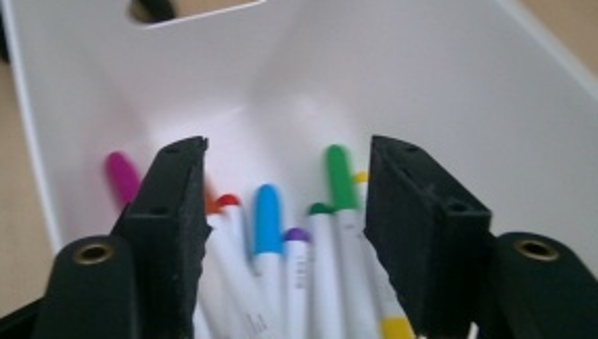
Query: Give the depth of the markers at column 300, row 275 relative to the camera.
Result: 9.7 inches
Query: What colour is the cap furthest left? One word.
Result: Magenta
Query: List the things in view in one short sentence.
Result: A white bin holding several coloured markers is in view, with two black gripper fingers in front and a light brown surface around it.
Query: Please compare pixel column 504, row 151 and pixel column 302, row 24 and say which is nearer to the camera.
Result: Pixel column 504, row 151
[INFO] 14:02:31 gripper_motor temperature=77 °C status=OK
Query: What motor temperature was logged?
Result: The logged motor temperature was 77 °C.
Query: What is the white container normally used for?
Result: Storing or holding items
